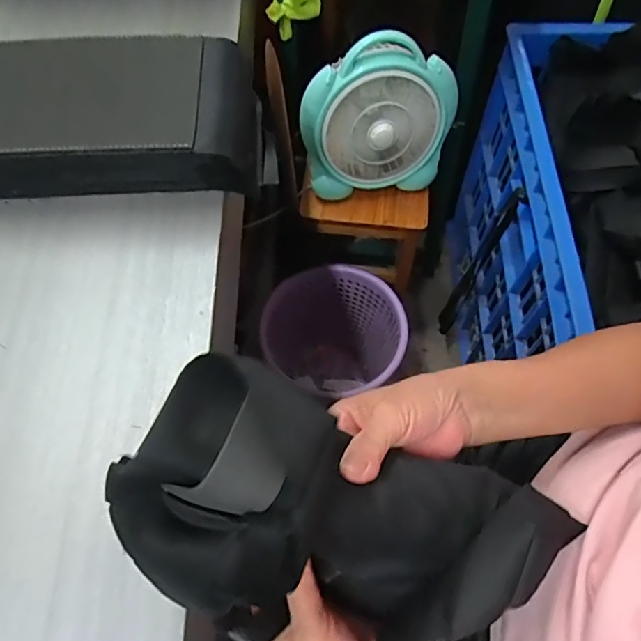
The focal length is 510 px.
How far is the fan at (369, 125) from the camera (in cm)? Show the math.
Endpoints: (378, 30), (378, 189)
Actual size: about 25.4 cm
Size in pixels = 189 - 30 = 159 px
Distance from the camera = focal length * actual size / size in pixels = 510 * 25.4 / 159 = 81.5 cm
